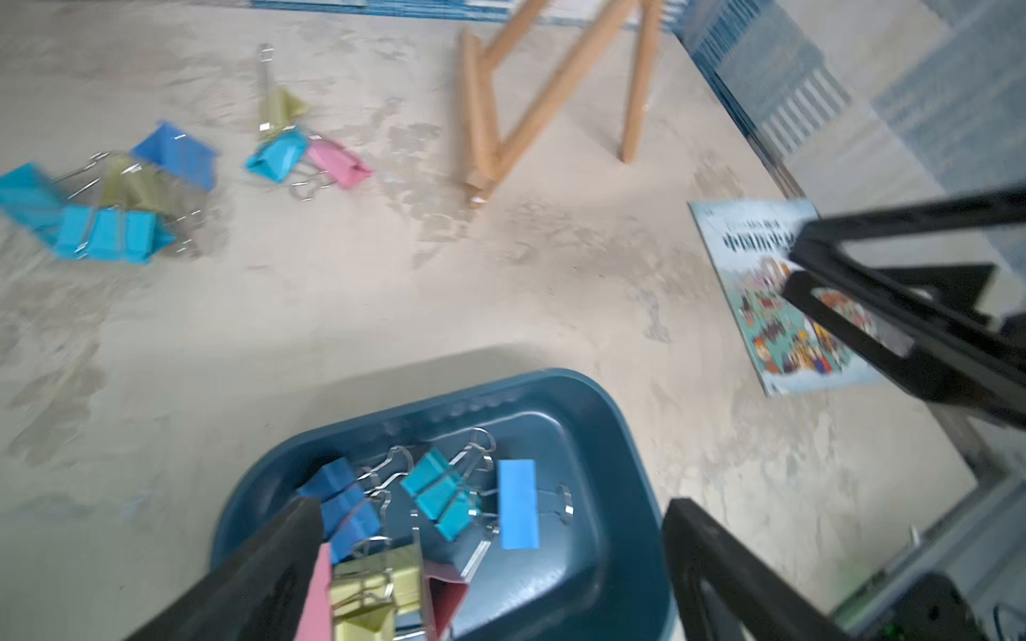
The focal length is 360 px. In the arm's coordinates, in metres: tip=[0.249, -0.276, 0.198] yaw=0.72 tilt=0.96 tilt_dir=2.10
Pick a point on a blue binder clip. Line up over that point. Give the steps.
Blue binder clip: at (172, 150)
Going straight down, the gripper lands at: (430, 507)
Gap right in the image ≈ -0.205 m
Gap up in the image ≈ 0.215 m
Image right, in the arm's axes = (cos(yaw), sin(yaw)) = (cos(0.72), sin(0.72)) = (0.752, 0.659)
Image up, in the arm's axes = (-sin(yaw), cos(yaw)) = (-0.659, 0.752)
Move = gap right × image right + gap up × image up = -0.205 × (0.752, 0.659) + 0.215 × (-0.659, 0.752) = (-0.296, 0.027) m
Target = tip + move = (0.249, -0.276) + (-0.296, 0.027) = (-0.047, -0.249) m
Length of the move = √((-0.296)² + 0.027²) = 0.297 m
Lined up already (within 0.02 m)? 0.297 ≥ 0.02, so no
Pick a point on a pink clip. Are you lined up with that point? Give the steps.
Pink clip: at (336, 161)
Going straight down, the gripper lands at: (430, 507)
Gap right in the image ≈ -0.105 m
Gap up in the image ≈ 0.258 m
Image right, in the arm's axes = (cos(yaw), sin(yaw)) = (cos(0.72), sin(0.72)) = (0.752, 0.659)
Image up, in the arm's axes = (-sin(yaw), cos(yaw)) = (-0.659, 0.752)
Move = gap right × image right + gap up × image up = -0.105 × (0.752, 0.659) + 0.258 × (-0.659, 0.752) = (-0.249, 0.125) m
Target = tip + move = (0.249, -0.276) + (-0.249, 0.125) = (0.000, -0.151) m
Length of the move = √((-0.249)² + 0.125²) = 0.279 m
Lined up (within 0.02 m)? 0.279 ≥ 0.02, so no
